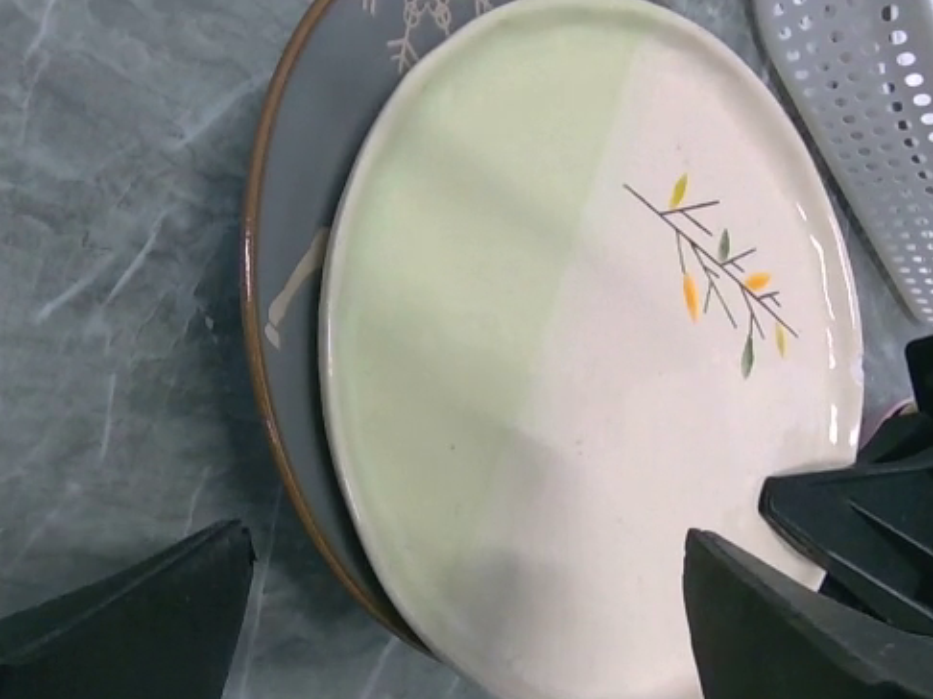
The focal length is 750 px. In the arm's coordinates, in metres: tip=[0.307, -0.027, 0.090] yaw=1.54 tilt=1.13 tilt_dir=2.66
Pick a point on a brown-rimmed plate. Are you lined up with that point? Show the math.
Brown-rimmed plate: pixel (279, 373)
Going straight down, the gripper lands at: (382, 537)
Gap right in the picture ≈ -0.029 m
Gap up in the picture ≈ 0.033 m
Picture right, in the arm's axes = (cos(yaw), sin(yaw)) = (cos(1.54), sin(1.54)) = (0.031, 1.000)
Picture up, in the arm's axes = (-sin(yaw), cos(yaw)) = (-1.000, 0.031)
Move = gap right × picture right + gap up × picture up = -0.029 × (0.031, 1.000) + 0.033 × (-1.000, 0.031) = (-0.034, -0.028) m
Goal = tip + move = (0.307, -0.027) + (-0.034, -0.028) = (0.273, -0.055) m
Length of the move = √((-0.034)² + (-0.028)²) = 0.044 m
Lined up (within 0.02 m)? 0.044 ≥ 0.02, so no
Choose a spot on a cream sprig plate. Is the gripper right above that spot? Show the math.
Cream sprig plate: pixel (557, 356)
Going straight down, the gripper lands at: (382, 537)
Gap right in the picture ≈ 0.056 m
Gap up in the picture ≈ 0.050 m
Picture right, in the arm's axes = (cos(yaw), sin(yaw)) = (cos(1.54), sin(1.54)) = (0.031, 1.000)
Picture up, in the arm's axes = (-sin(yaw), cos(yaw)) = (-1.000, 0.031)
Move = gap right × picture right + gap up × picture up = 0.056 × (0.031, 1.000) + 0.050 × (-1.000, 0.031) = (-0.048, 0.058) m
Goal = tip + move = (0.307, -0.027) + (-0.048, 0.058) = (0.259, 0.031) m
Length of the move = √((-0.048)² + 0.058²) = 0.075 m
Lined up (within 0.02 m)? 0.075 ≥ 0.02, so no
